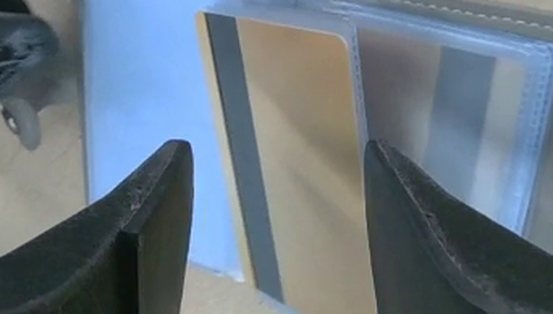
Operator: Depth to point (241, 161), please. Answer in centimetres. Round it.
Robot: Around 19cm.
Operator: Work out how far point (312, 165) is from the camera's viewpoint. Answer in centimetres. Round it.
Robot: Around 17cm.
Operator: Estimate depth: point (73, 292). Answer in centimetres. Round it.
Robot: Around 7cm.
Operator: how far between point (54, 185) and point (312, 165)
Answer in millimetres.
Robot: Around 143mm.
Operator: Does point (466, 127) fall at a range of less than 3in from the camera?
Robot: No.
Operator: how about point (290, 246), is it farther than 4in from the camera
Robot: Yes.
